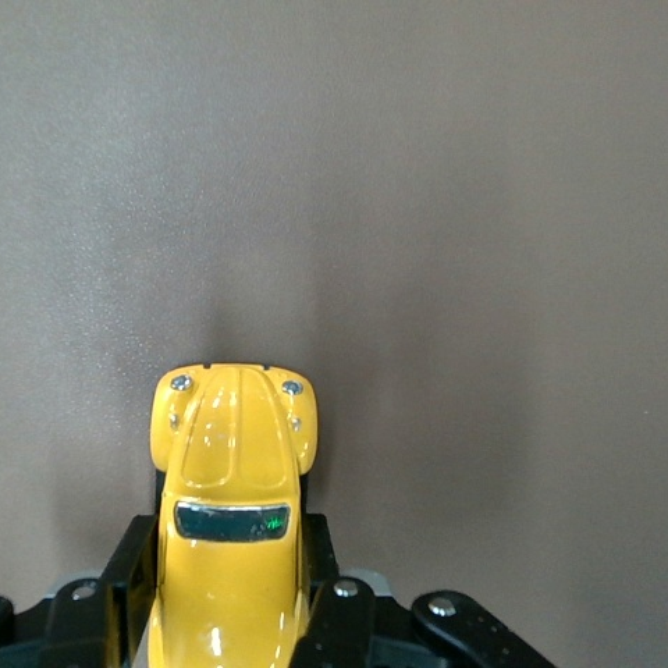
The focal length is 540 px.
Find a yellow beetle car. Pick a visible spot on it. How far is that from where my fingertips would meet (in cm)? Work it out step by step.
Where the fingertips would meet: at (227, 543), depth ≈ 16.4 cm
Yellow beetle car: at (234, 425), depth ≈ 13.6 cm
Forward = object depth − fingertip depth = 13.6 − 16.4 = -2.8 cm
Right of the fingertips ≈ 0.3 cm
Down from the fingertips ≈ -4.1 cm
Total distance = √(forward² + right² + down²) = √((-2.8)² + 0.3² + (-4.1)²) = 5.0 cm
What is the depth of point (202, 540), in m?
0.131
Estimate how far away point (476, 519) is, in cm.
17.0
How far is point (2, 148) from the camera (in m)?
0.156
